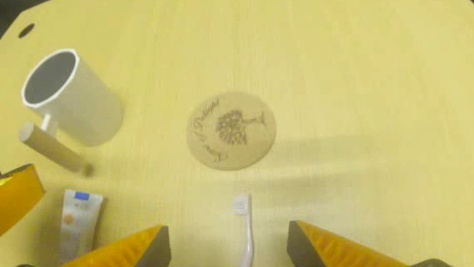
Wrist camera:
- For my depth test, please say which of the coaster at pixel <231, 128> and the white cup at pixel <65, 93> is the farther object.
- The coaster
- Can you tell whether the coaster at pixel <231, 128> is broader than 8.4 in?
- No
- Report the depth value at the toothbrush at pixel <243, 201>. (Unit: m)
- 0.230 m
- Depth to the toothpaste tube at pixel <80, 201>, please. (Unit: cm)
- 22.4 cm
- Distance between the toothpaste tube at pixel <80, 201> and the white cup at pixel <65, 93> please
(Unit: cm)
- 12.2 cm
